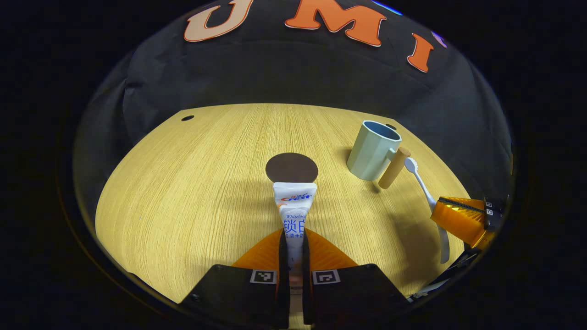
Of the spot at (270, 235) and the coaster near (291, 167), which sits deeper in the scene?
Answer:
the coaster near (291, 167)
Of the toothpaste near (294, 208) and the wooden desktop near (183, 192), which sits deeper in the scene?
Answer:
the wooden desktop
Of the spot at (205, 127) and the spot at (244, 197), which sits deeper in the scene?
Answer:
the spot at (205, 127)
